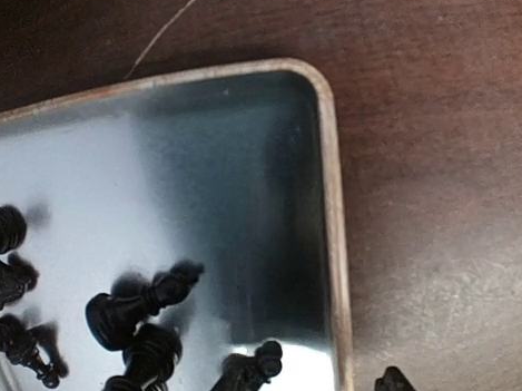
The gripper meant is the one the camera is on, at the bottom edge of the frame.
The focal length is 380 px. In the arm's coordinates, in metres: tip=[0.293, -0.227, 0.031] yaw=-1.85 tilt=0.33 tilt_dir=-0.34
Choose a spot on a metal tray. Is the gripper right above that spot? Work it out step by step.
Metal tray: at (208, 167)
Spot straight below the gripper: (312, 347)
Gap right in the image ~ -0.031 m
Gap up in the image ~ 0.058 m
Image right, in the arm's axes = (cos(yaw), sin(yaw)) = (cos(-1.85), sin(-1.85)) = (-0.276, -0.961)
Image up, in the arm's axes = (-sin(yaw), cos(yaw)) = (0.961, -0.276)
Move = gap right * image right + gap up * image up = -0.031 * (-0.276, -0.961) + 0.058 * (0.961, -0.276) = (0.064, 0.014) m
Target = tip + move = (0.293, -0.227) + (0.064, 0.014) = (0.357, -0.213) m
Distance to move = sqrt(0.064**2 + 0.014**2) = 0.066 m
Lined up (within 0.02 m)? 0.066 >= 0.02, so no
